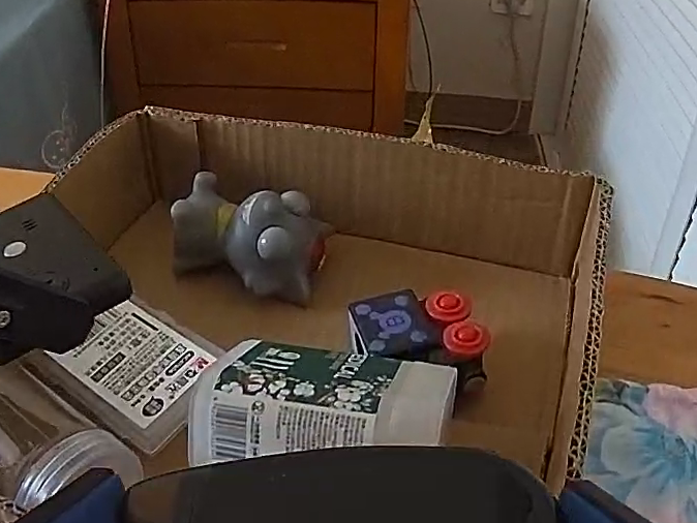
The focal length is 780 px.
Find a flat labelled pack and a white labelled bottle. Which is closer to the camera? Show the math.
Flat labelled pack: pixel (143, 364), depth: about 31.6 cm
White labelled bottle: pixel (319, 405), depth: about 24.2 cm
Comparison: 24.2 < 31.6
Closer to the camera: white labelled bottle
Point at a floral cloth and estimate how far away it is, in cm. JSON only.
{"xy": [680, 436], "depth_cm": 32.0}
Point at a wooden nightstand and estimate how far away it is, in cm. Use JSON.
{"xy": [267, 12], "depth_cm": 105.5}
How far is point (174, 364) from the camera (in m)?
0.316
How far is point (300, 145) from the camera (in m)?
0.386
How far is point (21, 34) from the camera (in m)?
0.895
